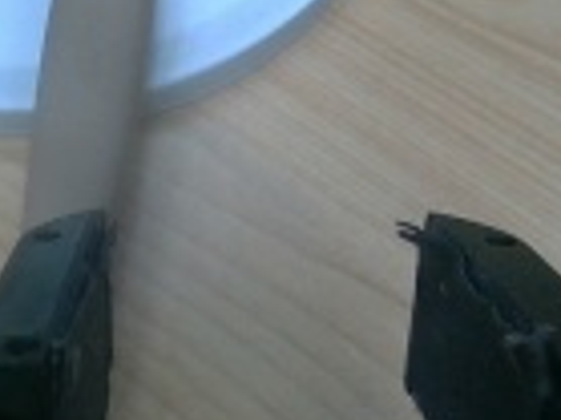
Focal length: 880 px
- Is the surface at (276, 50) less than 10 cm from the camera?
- No
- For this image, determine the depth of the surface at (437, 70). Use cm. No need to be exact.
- ~23 cm
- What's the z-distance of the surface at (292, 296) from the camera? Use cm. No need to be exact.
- ~20 cm
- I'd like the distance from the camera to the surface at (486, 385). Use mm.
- ~85 mm
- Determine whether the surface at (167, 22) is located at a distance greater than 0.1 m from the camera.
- Yes
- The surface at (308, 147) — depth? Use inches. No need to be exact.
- ~9 in
